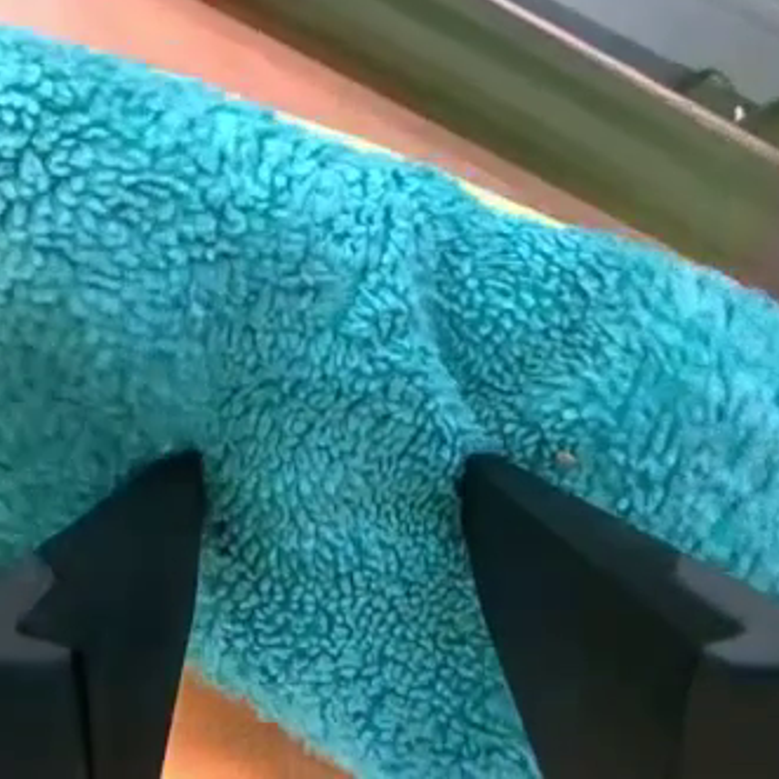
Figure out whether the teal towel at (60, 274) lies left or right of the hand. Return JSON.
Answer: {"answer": "left"}
